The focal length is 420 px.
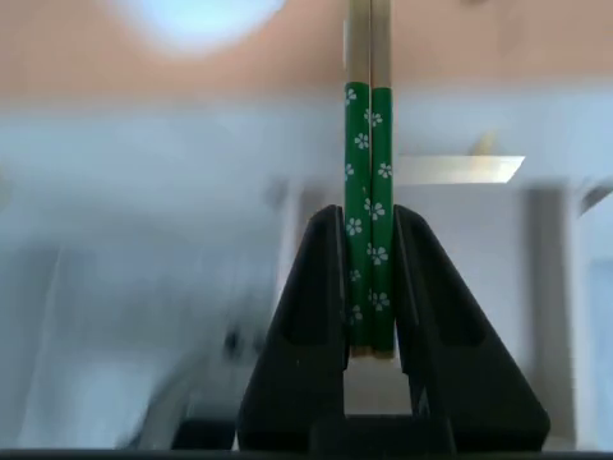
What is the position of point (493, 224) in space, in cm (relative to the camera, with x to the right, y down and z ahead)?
(25.2, -0.8, 54.3)

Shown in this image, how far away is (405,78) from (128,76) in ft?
0.589

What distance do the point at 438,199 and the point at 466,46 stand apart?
358 mm

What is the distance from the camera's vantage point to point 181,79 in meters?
0.270

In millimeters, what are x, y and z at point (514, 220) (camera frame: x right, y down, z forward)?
(276, -13, 536)

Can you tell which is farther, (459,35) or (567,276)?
(567,276)

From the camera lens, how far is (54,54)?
0.989 ft

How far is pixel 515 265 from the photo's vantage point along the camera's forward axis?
0.529m

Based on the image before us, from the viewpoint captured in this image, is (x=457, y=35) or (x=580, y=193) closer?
(x=457, y=35)

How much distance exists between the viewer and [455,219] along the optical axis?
560mm

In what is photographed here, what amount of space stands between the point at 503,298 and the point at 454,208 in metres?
0.135

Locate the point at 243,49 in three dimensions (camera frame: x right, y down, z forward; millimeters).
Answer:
(-38, -112, 260)

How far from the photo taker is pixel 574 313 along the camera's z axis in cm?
39.5

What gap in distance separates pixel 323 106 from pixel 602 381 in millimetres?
867

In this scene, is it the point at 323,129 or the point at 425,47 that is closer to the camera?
the point at 425,47

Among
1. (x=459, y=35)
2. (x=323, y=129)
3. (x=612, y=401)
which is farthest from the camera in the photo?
(x=612, y=401)

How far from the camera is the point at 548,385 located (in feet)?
1.552

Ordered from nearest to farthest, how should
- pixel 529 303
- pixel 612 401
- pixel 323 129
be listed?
pixel 323 129 → pixel 529 303 → pixel 612 401

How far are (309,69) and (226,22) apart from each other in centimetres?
5.9

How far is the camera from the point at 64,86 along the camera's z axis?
29.2 centimetres

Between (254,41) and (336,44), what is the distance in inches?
2.00

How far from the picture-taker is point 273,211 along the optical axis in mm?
654

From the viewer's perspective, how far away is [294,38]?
25.3 centimetres
